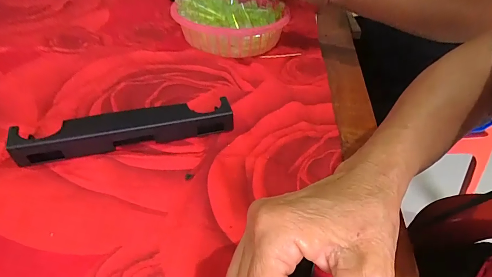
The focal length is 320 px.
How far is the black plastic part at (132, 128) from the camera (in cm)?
30.8
